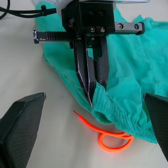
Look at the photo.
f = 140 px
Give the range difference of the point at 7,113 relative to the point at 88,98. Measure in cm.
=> Approximately -8.3 centimeters.
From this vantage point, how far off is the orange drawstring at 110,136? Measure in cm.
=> Roughly 17.6 centimeters from the viewpoint.
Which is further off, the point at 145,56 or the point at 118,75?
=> The point at 145,56 is further.
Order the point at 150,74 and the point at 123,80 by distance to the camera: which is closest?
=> The point at 123,80 is in front.
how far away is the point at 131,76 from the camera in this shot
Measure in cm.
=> It's about 22.0 centimeters away.
